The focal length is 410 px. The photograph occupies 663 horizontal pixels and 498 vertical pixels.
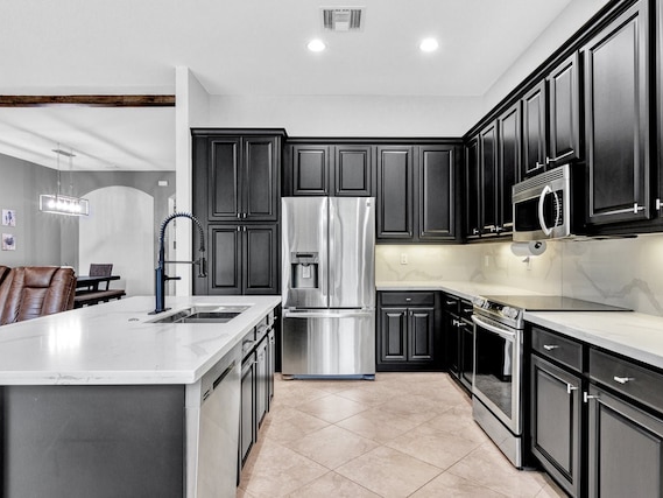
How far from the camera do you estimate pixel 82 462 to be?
1246mm

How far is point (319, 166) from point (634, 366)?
325cm

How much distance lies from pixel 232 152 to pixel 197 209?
2.11 ft

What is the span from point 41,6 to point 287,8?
1.68 m

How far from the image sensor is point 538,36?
10.3 ft

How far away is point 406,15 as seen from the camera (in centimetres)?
286

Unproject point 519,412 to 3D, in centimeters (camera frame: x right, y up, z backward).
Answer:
(105, -91, -224)

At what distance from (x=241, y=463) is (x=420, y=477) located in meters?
0.96

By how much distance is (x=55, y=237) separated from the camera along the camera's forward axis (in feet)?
27.4

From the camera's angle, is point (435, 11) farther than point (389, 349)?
No

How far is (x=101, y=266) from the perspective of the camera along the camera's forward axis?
790 centimetres

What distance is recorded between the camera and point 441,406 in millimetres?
3173

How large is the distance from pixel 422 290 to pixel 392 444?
1674 mm

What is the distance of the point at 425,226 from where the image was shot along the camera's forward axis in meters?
4.16

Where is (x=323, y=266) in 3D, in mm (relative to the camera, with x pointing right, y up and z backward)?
(-74, -164, -3799)

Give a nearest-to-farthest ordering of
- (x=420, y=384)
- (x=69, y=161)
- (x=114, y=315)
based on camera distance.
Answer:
(x=114, y=315)
(x=420, y=384)
(x=69, y=161)

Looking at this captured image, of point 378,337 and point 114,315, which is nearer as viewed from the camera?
point 114,315

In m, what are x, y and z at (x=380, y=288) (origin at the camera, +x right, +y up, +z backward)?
(0.48, -0.38, -3.91)

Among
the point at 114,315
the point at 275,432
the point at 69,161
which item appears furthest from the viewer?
the point at 69,161

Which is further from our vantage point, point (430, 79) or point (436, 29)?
point (430, 79)

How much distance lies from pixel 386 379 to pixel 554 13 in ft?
10.6

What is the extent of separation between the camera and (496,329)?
2.47m

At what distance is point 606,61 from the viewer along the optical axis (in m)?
1.94
